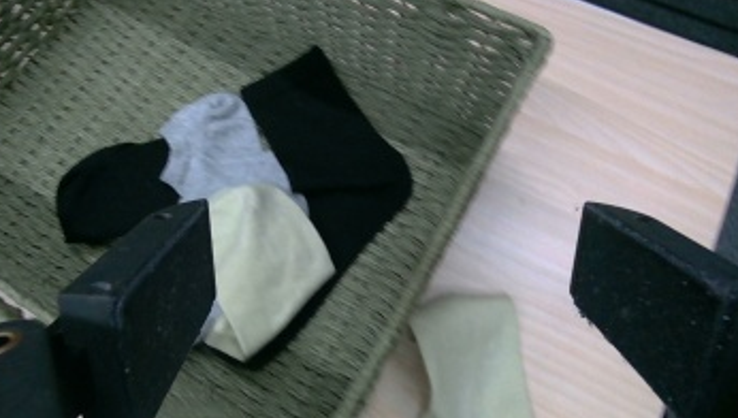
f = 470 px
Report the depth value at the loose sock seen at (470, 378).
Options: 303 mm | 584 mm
303 mm
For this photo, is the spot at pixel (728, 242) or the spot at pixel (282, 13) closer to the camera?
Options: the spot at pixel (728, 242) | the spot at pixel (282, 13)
the spot at pixel (282, 13)
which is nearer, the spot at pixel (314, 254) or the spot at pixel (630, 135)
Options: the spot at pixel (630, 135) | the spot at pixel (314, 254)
the spot at pixel (314, 254)
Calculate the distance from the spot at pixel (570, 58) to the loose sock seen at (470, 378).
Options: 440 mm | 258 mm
258 mm
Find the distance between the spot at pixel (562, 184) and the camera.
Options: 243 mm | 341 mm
341 mm
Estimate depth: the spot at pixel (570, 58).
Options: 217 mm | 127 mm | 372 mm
372 mm
